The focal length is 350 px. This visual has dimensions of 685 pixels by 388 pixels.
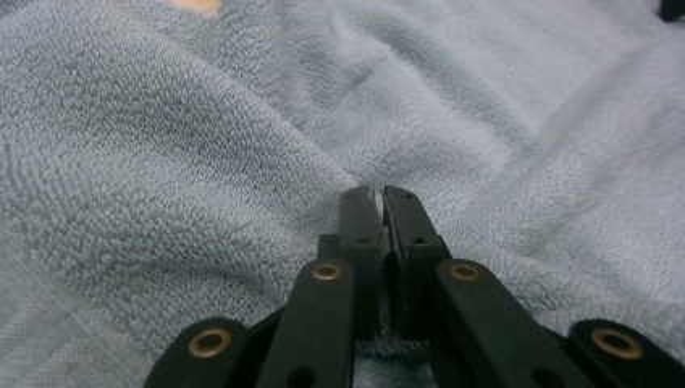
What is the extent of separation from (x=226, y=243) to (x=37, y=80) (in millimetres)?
80

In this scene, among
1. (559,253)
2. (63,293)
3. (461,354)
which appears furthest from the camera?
(559,253)

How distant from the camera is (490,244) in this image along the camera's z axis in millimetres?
127

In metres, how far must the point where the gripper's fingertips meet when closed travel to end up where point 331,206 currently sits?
0.014

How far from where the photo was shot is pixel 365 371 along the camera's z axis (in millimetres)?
91

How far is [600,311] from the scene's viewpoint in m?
0.100

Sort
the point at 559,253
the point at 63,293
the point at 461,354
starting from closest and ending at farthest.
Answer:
1. the point at 461,354
2. the point at 63,293
3. the point at 559,253

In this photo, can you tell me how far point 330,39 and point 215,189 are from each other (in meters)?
0.109

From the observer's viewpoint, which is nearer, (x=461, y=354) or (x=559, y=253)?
(x=461, y=354)

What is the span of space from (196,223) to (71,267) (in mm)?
33

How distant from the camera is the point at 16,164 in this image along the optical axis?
0.096 meters

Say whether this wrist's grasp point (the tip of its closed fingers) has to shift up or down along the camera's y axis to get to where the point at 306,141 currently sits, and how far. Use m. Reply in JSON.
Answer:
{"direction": "up", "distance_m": 0.026}

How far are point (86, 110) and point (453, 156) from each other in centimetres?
14.1

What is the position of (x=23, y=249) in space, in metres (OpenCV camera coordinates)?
(-0.084, 0.015, 0.091)

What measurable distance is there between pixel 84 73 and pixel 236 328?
0.099 meters

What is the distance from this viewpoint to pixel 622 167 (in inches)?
7.18

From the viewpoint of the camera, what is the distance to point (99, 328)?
0.089m

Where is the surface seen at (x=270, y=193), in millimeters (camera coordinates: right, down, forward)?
(-24, 0, 117)

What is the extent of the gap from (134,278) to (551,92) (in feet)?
0.748

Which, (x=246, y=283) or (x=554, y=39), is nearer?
(x=246, y=283)

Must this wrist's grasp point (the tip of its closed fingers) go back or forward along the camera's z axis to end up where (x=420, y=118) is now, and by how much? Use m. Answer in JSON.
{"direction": "forward", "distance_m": 0.050}

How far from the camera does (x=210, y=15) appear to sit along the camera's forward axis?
16.4cm

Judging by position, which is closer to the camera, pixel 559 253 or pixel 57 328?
pixel 57 328

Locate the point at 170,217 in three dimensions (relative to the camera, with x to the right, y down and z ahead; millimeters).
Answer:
(-47, 6, 96)

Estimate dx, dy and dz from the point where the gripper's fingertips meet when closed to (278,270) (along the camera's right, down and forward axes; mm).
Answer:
(-27, 14, -17)

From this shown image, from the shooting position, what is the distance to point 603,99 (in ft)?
0.685

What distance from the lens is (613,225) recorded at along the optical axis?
0.530 feet
